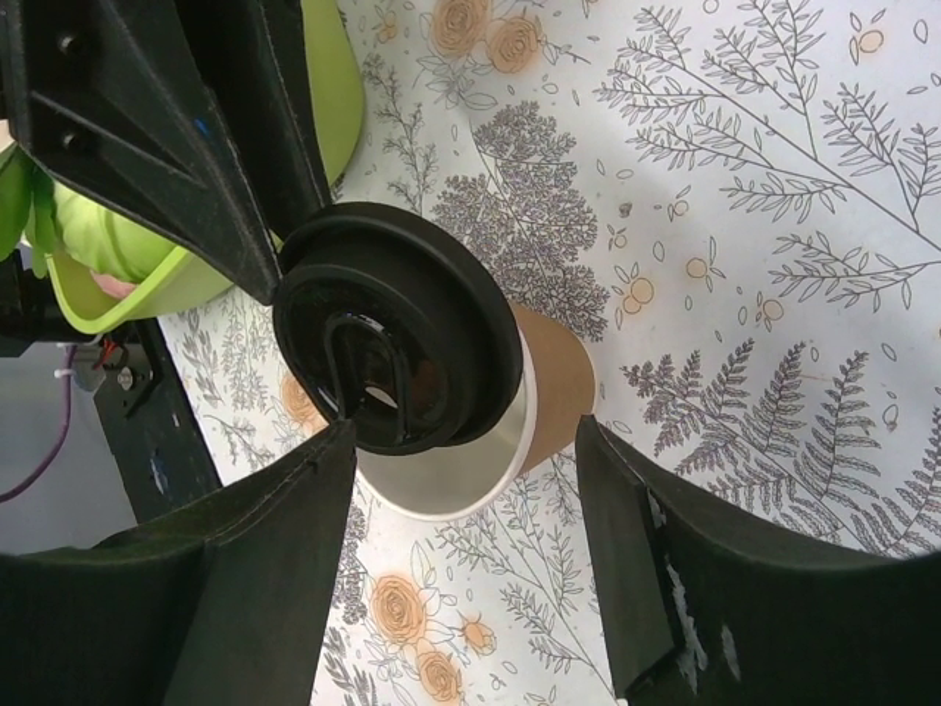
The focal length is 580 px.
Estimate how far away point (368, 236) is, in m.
0.16
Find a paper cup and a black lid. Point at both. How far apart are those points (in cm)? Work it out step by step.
Paper cup: pixel (443, 484), depth ≈ 21.5 cm
Black lid: pixel (397, 331), depth ≈ 16.3 cm
Offset across the image ≈ 5.5 cm
Depth offset = 21.5 - 16.3 = 5.2 cm
Total distance = √(offset across the image² + depth offset²) = √(5.5² + 5.2²) = 7.6 cm
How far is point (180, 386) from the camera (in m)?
0.46
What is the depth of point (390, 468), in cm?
22.5
